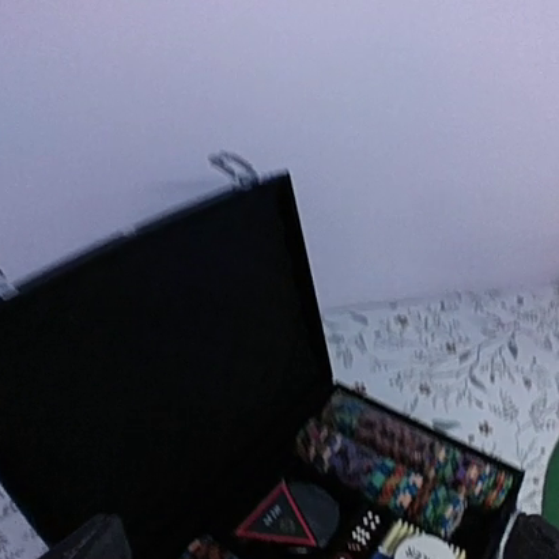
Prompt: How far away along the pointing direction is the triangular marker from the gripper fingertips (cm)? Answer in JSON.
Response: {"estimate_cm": 16.6}

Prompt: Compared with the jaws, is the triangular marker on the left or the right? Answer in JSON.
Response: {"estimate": "left"}

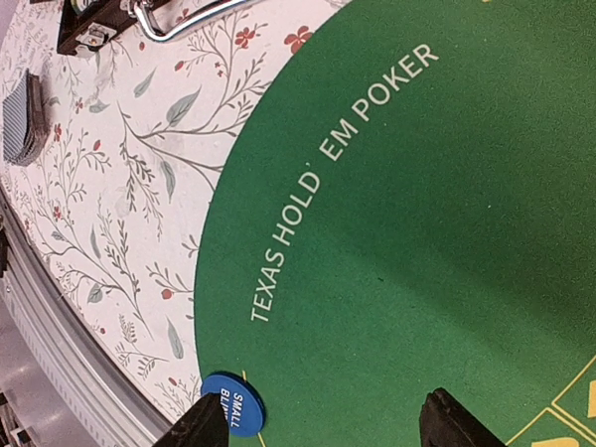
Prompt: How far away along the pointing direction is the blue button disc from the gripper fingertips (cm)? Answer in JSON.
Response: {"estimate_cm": 6.5}

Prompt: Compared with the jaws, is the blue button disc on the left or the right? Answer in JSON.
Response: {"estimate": "left"}

